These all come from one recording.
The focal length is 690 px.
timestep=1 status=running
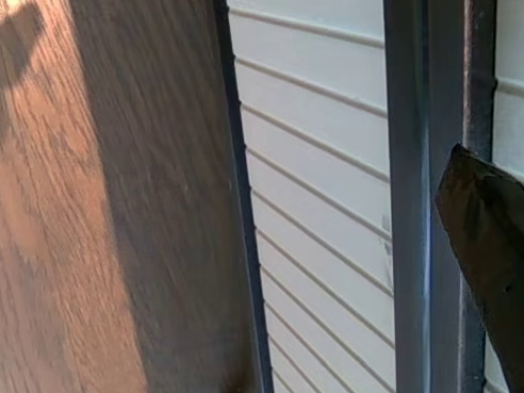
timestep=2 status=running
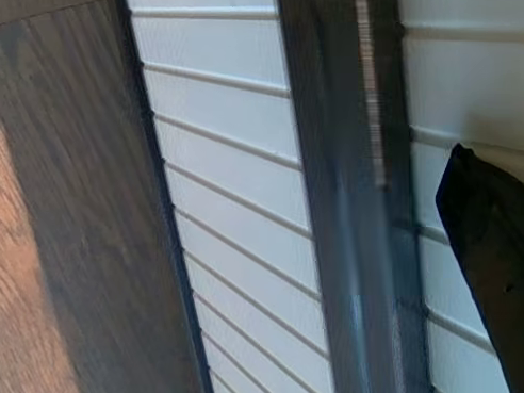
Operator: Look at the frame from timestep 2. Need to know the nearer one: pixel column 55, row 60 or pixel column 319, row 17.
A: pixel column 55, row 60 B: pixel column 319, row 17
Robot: B
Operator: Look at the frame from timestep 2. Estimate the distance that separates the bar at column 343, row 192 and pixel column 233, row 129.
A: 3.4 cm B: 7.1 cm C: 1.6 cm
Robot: B
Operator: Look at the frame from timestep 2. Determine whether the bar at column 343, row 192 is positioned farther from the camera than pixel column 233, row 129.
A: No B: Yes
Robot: A
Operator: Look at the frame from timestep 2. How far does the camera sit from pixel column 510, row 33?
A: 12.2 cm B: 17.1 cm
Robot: A
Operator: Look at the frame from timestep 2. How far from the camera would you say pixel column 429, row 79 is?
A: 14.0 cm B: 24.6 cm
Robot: A
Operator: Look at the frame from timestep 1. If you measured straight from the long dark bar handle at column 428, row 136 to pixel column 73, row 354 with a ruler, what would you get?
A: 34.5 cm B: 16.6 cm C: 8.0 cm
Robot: A
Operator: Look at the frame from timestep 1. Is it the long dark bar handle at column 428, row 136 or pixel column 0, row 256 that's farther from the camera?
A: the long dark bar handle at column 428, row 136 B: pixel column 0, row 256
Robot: B
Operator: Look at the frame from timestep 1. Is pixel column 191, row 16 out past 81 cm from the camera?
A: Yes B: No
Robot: B
